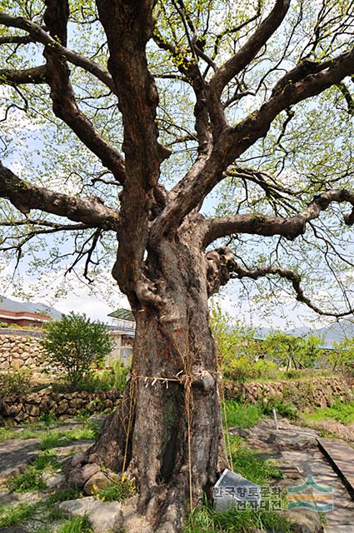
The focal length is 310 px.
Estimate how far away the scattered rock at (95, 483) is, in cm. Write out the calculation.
Edge pixels: (84, 493), (106, 475)
Actual size ≈ 31.6 cm
Size in pixels = sqrt((106 - 84)^2 + (493 - 475)^2) = 28 px
Depth = focal length * actual size / size in pixels = 310 * 31.6 / 28 = 349.9 cm
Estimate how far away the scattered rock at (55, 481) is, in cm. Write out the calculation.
Edge pixels: (43, 479), (64, 479)
Actual size ≈ 25.4 cm
Size in pixels = 64 - 43 = 21 px
Depth = focal length * actual size / size in pixels = 310 * 25.4 / 21 = 375.0 cm
